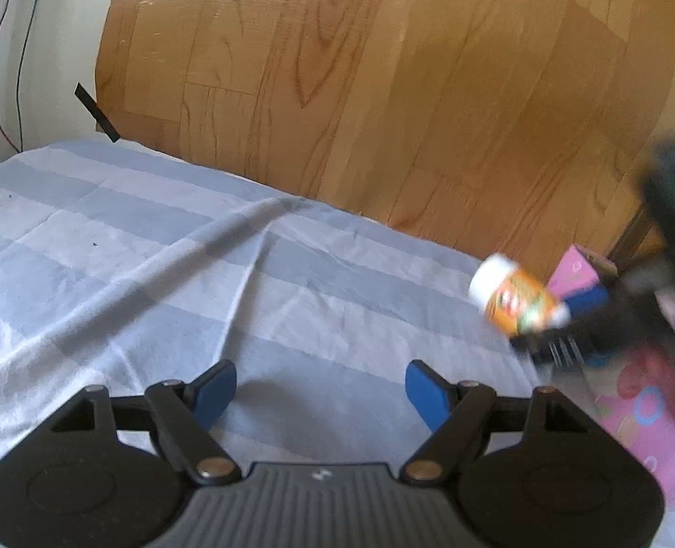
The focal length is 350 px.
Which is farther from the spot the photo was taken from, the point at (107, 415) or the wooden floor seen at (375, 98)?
wooden floor seen at (375, 98)

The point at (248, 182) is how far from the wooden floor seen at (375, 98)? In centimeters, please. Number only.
16.0

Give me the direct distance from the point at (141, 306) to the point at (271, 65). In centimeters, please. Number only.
25.9

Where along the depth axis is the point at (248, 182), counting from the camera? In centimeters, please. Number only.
36.7

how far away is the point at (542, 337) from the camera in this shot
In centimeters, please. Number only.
22.9

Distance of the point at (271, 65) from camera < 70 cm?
yes

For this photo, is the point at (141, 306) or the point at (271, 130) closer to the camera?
point at (141, 306)

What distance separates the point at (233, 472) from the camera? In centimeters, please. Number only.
5.8

